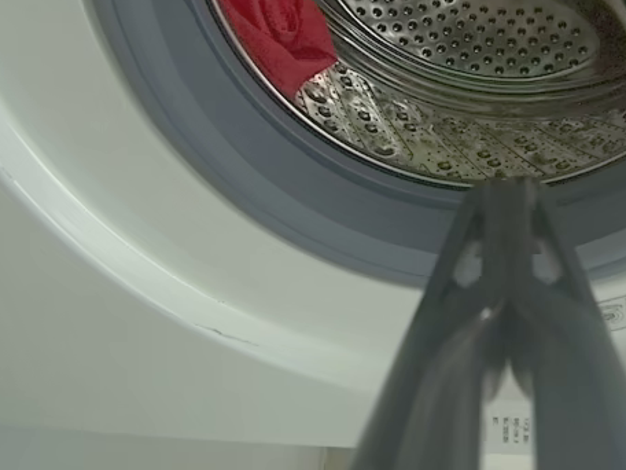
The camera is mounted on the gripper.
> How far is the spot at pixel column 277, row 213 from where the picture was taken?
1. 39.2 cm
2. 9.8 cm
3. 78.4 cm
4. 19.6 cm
1
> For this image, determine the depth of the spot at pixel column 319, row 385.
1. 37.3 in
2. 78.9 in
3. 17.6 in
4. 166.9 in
3
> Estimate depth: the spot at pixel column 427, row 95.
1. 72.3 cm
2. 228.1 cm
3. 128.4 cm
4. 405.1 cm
1
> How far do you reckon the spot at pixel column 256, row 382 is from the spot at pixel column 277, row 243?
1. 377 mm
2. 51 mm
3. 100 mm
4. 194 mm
3
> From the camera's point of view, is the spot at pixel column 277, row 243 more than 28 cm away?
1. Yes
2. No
1
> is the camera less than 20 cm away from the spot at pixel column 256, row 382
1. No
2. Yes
1
